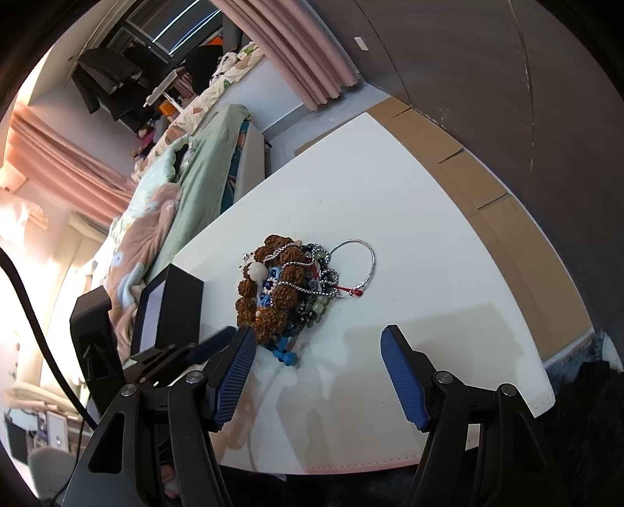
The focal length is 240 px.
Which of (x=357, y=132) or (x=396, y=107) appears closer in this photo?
(x=357, y=132)

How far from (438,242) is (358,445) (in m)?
0.144

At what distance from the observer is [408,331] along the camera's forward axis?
13.9 centimetres

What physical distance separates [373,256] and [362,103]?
1.430 m

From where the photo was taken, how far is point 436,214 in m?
0.159

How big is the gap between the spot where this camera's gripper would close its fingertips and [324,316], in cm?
5.2

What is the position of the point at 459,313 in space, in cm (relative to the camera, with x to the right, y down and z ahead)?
(8.5, 2.7, 12.3)

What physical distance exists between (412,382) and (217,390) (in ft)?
0.221

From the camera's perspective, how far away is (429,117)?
2.649 feet

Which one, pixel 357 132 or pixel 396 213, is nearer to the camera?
pixel 396 213

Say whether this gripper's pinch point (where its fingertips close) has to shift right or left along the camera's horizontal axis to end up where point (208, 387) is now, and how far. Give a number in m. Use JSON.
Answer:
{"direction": "left", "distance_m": 0.037}

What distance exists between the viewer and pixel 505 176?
51.1 centimetres

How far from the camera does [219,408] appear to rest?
0.062 m

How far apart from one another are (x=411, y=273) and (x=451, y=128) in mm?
865

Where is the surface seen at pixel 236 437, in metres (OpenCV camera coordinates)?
(-0.071, 0.153, 0.169)

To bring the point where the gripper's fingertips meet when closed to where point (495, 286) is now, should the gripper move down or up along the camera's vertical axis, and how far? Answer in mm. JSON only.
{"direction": "up", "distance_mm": 26}

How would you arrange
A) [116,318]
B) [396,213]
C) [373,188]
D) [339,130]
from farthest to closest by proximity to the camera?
1. [116,318]
2. [339,130]
3. [373,188]
4. [396,213]

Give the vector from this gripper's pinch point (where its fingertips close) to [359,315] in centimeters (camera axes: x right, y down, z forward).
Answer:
(3.0, -0.4, 3.5)

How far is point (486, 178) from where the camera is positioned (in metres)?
0.576

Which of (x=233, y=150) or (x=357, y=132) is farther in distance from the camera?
(x=233, y=150)

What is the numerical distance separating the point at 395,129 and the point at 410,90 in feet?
0.699

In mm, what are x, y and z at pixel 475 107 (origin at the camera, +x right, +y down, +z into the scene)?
(444, -447, 442)

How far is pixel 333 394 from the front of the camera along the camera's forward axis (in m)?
0.147

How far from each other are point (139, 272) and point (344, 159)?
21.01 inches

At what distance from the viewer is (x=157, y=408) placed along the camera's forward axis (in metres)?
0.056

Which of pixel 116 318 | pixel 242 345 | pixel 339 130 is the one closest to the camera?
pixel 242 345

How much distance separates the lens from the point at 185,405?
0.056 m
